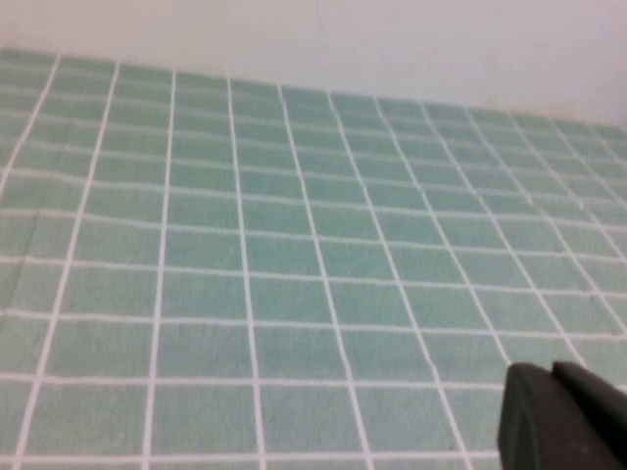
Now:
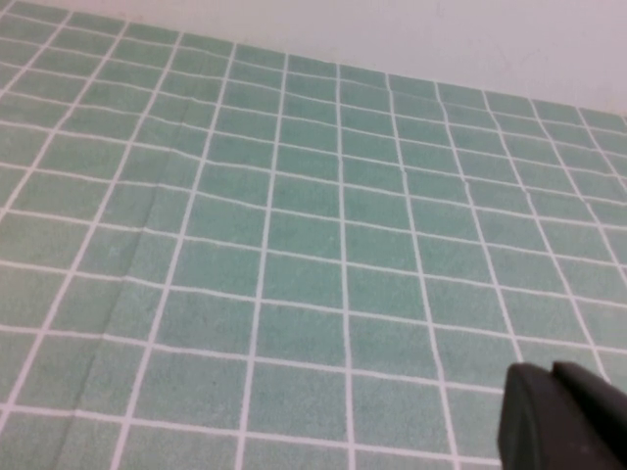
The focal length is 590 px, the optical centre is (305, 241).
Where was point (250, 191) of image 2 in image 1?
[142, 210]
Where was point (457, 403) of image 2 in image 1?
[366, 401]
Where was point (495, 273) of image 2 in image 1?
[397, 270]
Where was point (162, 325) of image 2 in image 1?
[49, 358]
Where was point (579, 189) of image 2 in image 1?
[471, 183]
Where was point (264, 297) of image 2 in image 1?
[163, 316]
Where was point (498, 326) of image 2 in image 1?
[402, 321]
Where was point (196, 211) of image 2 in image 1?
[84, 234]
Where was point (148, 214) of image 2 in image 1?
[29, 243]
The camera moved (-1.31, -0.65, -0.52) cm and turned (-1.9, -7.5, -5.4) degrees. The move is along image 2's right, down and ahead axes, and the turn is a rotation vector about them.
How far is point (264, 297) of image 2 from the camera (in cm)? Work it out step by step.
In image 1: (163, 316)
Lens distortion: small
Corrected for the turn = (163, 316) rotated by (1.9, 7.5, 5.4) degrees = (238, 285)
Parallax in x = 238 - 264 = -26 px
Pixels from centre = 238 - 305 = -67 px
Depth = (focal length * move right - pixels from centre * move ahead) / parallax = (590 * (-1.31) - (-67) * (-0.52)) / (-26) = (-772.9 - 34.84) / (-26) = -807.74 / (-26) = 31.1 cm
